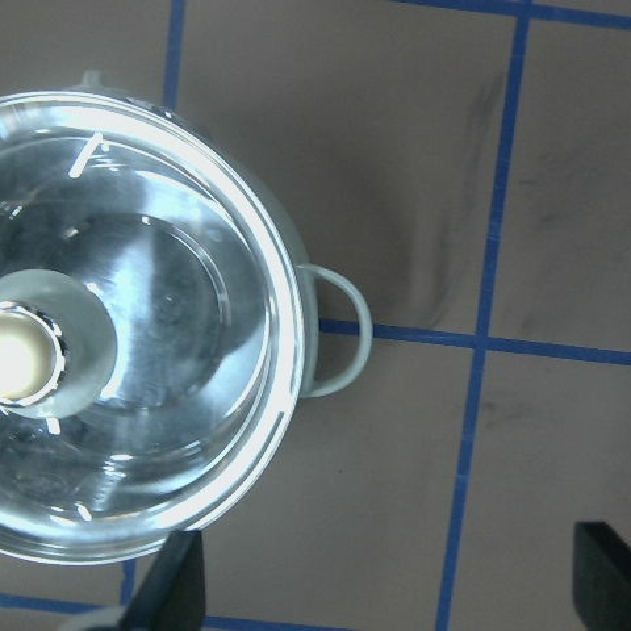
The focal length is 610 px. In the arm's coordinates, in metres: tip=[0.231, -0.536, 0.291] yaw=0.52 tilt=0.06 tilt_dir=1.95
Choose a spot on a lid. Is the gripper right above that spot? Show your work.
Lid: pixel (161, 270)
Where the gripper would land: (352, 381)
Error right in the picture: about -0.125 m
Error up in the picture: about 0.082 m
Picture right, in the arm's axes = (cos(yaw), sin(yaw)) = (cos(0.52), sin(0.52)) = (0.868, 0.497)
Picture up, in the arm's axes = (-sin(yaw), cos(yaw)) = (-0.497, 0.868)
Move = error right * picture right + error up * picture up = -0.125 * (0.868, 0.497) + 0.082 * (-0.497, 0.868) = (-0.149, 0.009) m
Target = tip + move = (0.231, -0.536) + (-0.149, 0.009) = (0.082, -0.527) m
Distance to move = sqrt((-0.149)^2 + 0.009^2) = 0.149 m
Lined up (within 0.02 m)? 0.149 >= 0.02, so no
